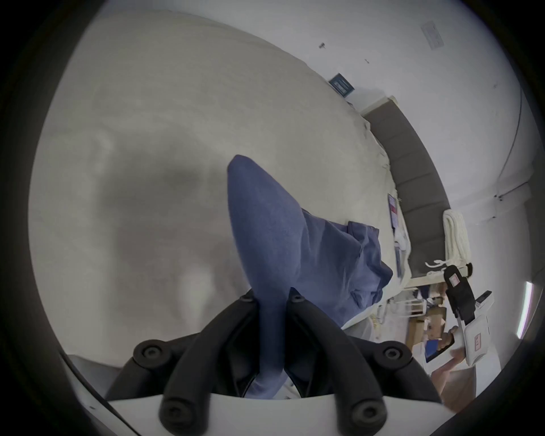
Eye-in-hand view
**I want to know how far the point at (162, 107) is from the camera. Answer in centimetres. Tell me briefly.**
The point at (162, 107) has a depth from the camera of 15.0 centimetres.

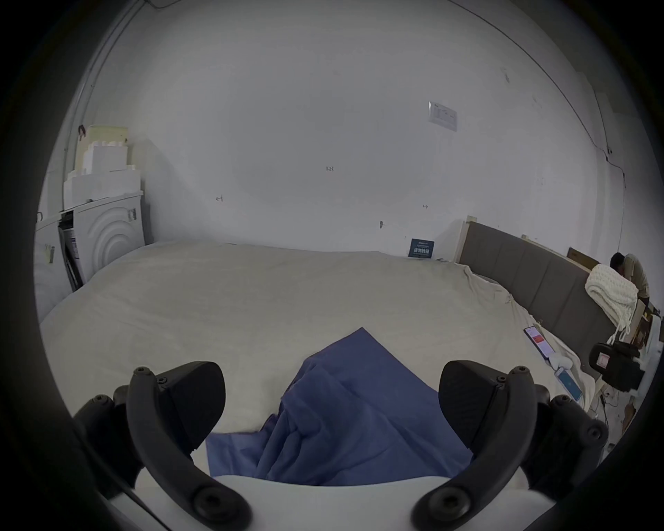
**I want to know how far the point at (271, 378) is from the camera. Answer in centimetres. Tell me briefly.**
The point at (271, 378) has a depth from the camera of 32.7 centimetres.

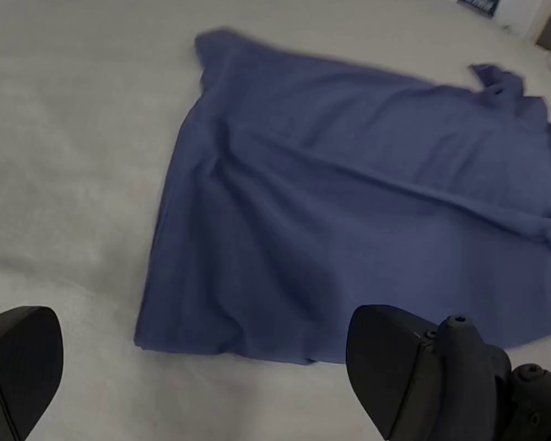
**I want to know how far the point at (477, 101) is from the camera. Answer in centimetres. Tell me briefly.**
The point at (477, 101) has a depth from the camera of 39.4 centimetres.

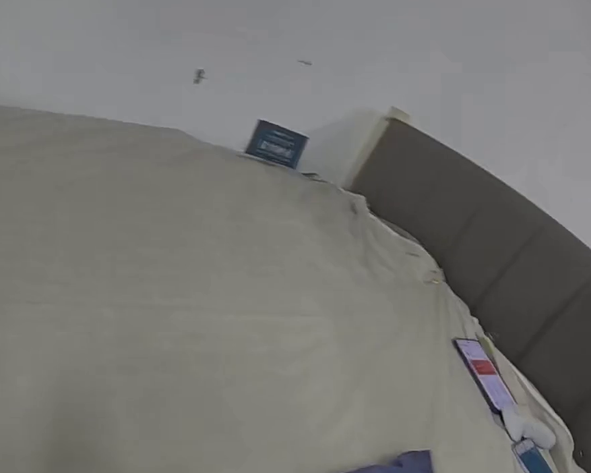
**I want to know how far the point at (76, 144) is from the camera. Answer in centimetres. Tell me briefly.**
The point at (76, 144) has a depth from the camera of 68.3 centimetres.

